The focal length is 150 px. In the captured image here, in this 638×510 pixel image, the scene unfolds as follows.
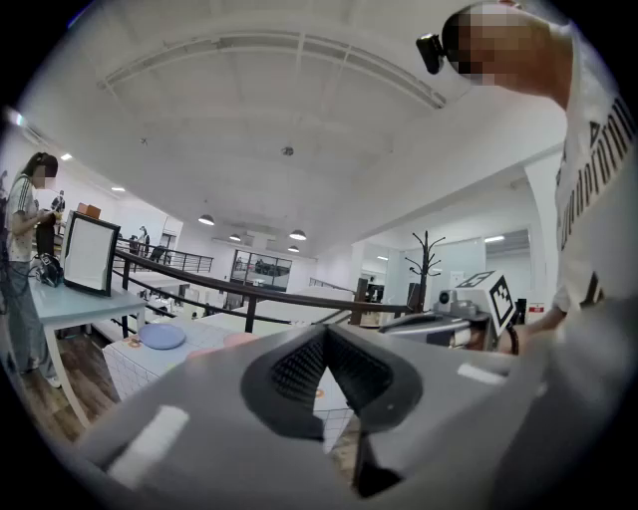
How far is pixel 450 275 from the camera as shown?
8.746 ft

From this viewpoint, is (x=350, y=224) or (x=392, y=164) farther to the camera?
(x=350, y=224)

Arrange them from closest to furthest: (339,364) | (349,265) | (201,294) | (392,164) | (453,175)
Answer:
(339,364) < (453,175) < (392,164) < (349,265) < (201,294)

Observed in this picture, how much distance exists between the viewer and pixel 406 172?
72.57 inches

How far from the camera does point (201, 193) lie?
4.27 m

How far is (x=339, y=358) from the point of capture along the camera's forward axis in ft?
0.28

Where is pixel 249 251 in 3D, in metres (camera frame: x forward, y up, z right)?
(6.612, 0.074, -3.380)

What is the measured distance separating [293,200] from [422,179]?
372.3cm

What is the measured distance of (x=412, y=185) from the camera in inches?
67.39

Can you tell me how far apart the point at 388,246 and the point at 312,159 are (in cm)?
318.1

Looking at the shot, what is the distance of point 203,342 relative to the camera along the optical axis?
609 mm

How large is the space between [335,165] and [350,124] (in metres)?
1.04

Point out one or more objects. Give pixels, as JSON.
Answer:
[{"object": "blue plate", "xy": [160, 337]}]

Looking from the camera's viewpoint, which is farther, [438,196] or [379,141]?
[379,141]

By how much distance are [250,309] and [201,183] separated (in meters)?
5.18

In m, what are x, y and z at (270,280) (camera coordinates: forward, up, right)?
(6.739, -1.281, -2.399)

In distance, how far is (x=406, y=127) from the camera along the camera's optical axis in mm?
1808

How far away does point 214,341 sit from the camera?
65.8 cm
